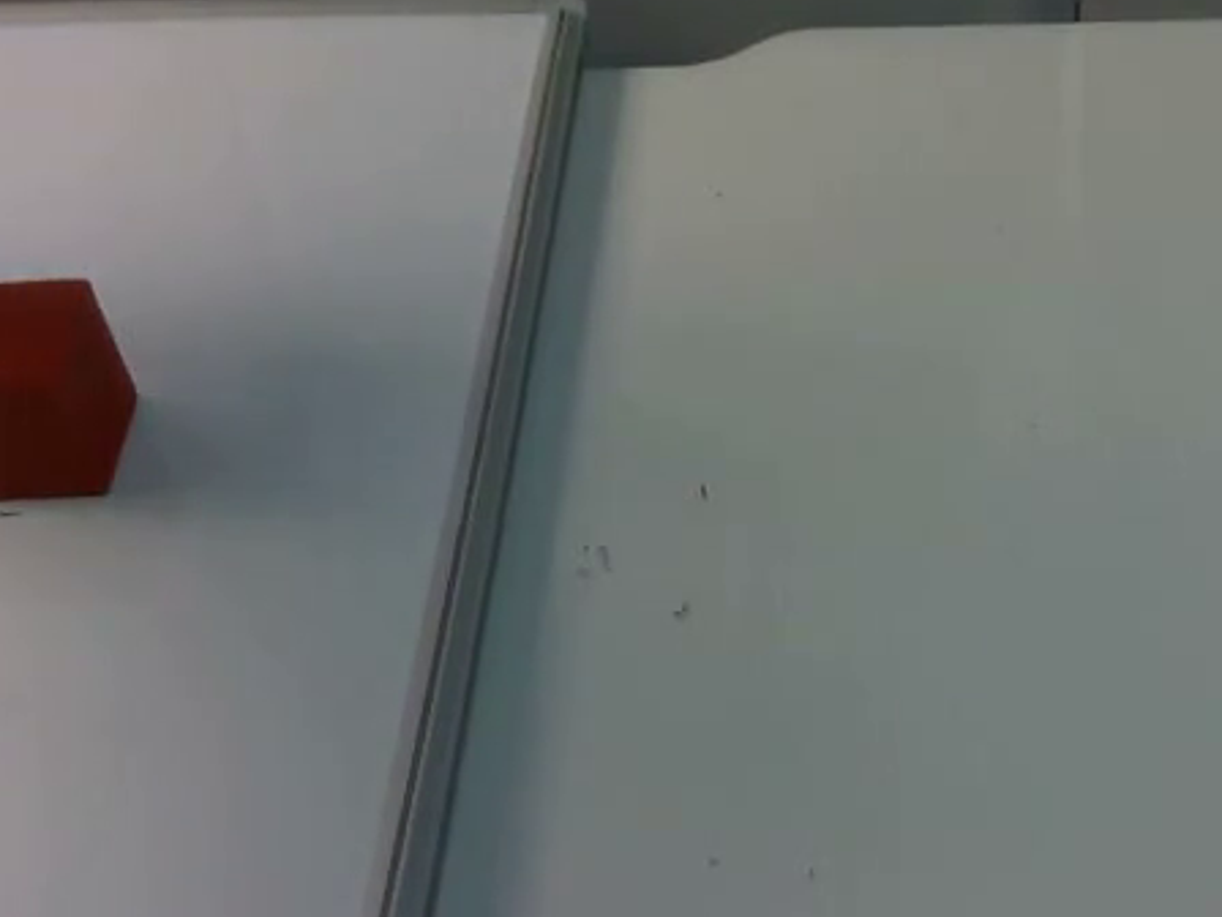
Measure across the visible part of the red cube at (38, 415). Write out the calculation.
Real span ≈ 6.8 cm
Edges: (38, 282), (38, 498)
Span in pixels = 498 − 282 = 216 px
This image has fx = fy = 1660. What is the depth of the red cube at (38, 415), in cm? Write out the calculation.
Distance from the camera = focal length × real span / span in pixels = 1660 × 6.8 / 216 = 52.3 cm
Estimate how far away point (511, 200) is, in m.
0.64
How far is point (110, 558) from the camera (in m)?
0.53
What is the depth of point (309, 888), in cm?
44.7
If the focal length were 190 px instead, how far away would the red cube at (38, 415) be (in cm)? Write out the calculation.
Distance from the camera = focal length × real span / span in pixels = 190 × 6.8 / 216 = 6.0 cm
